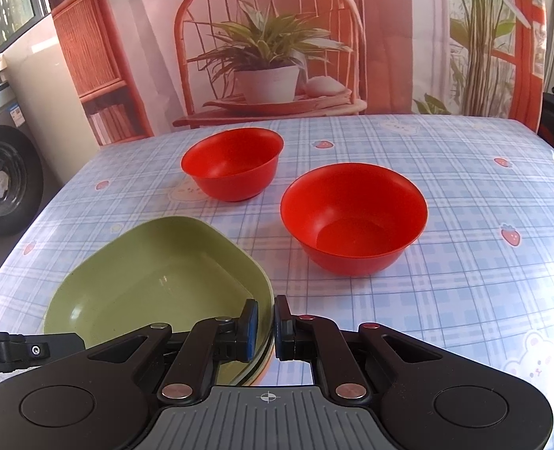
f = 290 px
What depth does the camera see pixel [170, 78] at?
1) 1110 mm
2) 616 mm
2) 616 mm
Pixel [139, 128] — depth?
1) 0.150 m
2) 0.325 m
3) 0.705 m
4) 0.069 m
3) 0.705 m
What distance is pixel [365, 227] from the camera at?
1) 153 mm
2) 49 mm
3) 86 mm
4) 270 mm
4) 270 mm
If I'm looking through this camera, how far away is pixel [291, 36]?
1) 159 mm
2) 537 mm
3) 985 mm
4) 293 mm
2) 537 mm
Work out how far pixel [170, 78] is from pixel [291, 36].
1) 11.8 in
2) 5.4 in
1) 11.8 in
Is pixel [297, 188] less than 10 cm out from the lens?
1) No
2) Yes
1) No
